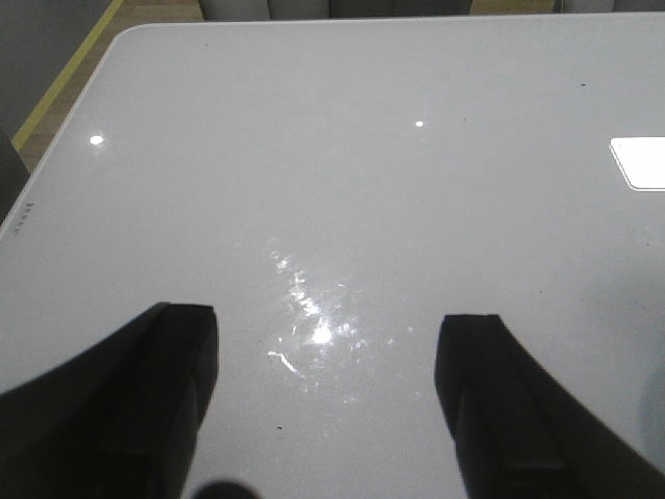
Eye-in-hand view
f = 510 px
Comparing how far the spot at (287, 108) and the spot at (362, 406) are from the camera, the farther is the spot at (287, 108).
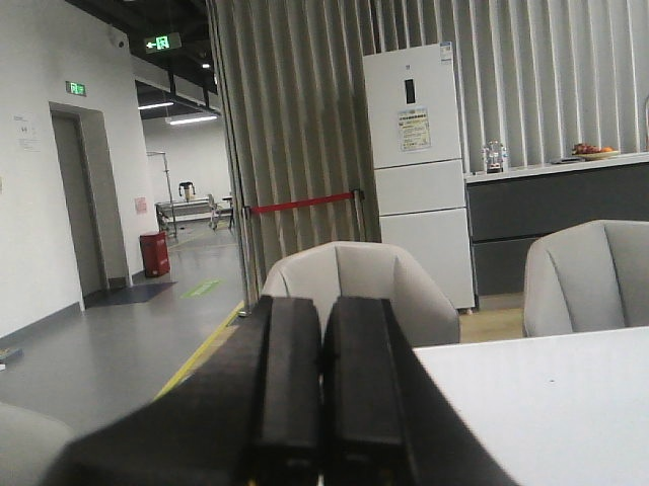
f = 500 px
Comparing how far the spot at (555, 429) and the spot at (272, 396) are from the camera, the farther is the spot at (555, 429).
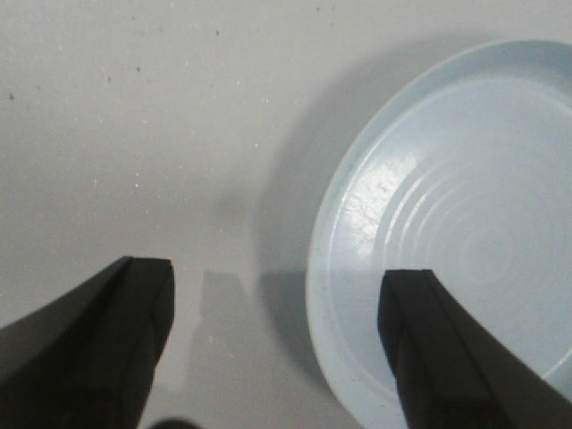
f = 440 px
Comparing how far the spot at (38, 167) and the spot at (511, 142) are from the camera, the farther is the spot at (511, 142).
